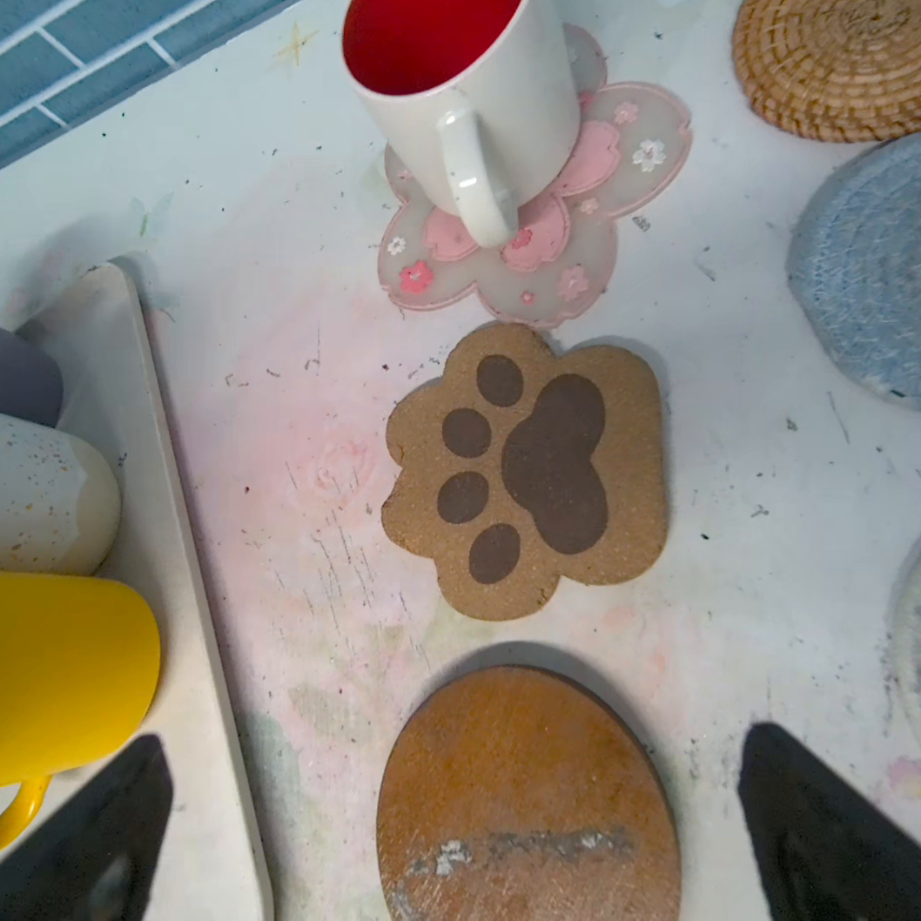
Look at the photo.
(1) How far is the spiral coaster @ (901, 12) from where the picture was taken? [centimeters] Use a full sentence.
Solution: In camera coordinates, the spiral coaster @ (901, 12) has a depth of 23.5 centimeters.
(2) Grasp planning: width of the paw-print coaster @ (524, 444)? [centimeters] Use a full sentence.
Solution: The estimated width of the paw-print coaster @ (524, 444) is 11.2 centimeters.
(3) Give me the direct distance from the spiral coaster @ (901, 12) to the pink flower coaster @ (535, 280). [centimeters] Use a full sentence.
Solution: From the spiral coaster @ (901, 12) to the pink flower coaster @ (535, 280) it is 17.3 centimeters.
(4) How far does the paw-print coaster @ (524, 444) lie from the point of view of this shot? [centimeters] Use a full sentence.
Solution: The range from the camera to the paw-print coaster @ (524, 444) is 25.2 centimeters.
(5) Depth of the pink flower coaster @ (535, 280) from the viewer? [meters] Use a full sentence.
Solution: The pink flower coaster @ (535, 280) sits 0.272 meters from the camera.
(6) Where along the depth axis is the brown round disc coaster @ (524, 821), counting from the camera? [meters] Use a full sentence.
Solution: The distance between the lens and the brown round disc coaster @ (524, 821) is 0.208 meters.
